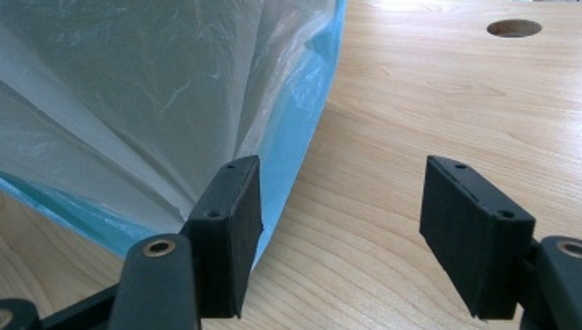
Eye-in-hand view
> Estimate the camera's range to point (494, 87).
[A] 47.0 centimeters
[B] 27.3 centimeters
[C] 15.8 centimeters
B
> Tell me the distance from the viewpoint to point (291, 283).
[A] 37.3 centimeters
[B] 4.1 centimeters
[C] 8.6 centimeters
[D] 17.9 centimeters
D
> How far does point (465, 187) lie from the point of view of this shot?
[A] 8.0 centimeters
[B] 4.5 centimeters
A
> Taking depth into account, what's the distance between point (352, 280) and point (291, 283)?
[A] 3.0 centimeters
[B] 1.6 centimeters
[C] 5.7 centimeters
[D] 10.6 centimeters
A
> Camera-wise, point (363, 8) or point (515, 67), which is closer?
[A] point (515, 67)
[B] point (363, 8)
A
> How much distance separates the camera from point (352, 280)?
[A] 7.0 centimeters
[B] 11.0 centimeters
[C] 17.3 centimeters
C
